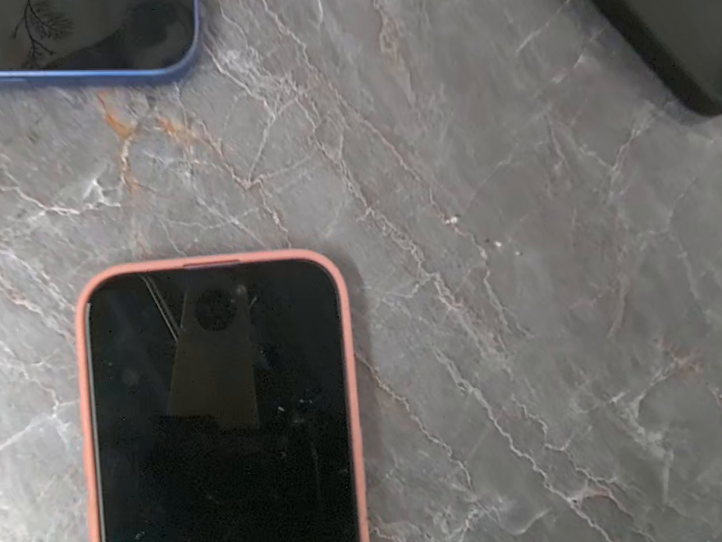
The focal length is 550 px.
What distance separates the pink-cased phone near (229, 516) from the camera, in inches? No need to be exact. 6 in
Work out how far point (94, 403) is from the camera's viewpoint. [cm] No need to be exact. 14 cm
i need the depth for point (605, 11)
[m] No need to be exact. 0.20 m
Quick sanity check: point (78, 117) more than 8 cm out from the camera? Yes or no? yes
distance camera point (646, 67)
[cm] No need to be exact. 20 cm
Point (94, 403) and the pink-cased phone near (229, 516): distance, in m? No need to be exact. 0.05 m
